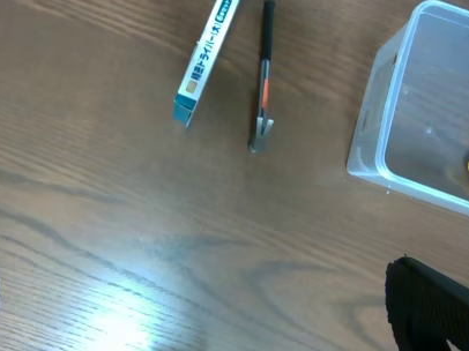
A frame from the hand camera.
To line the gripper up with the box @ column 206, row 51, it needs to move 4mm to the right.
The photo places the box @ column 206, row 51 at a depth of 366mm.
